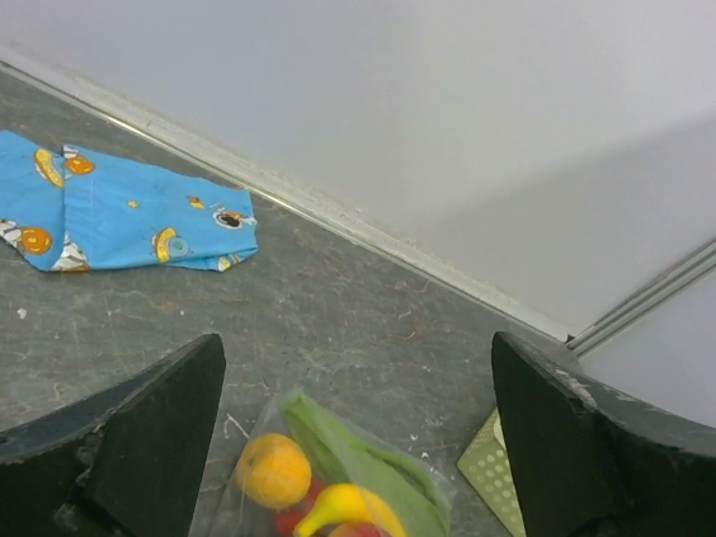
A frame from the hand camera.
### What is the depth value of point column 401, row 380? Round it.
66 centimeters

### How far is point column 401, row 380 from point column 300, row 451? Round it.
27 centimeters

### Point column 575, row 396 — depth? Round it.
9 centimeters

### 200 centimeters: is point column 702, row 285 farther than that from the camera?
no

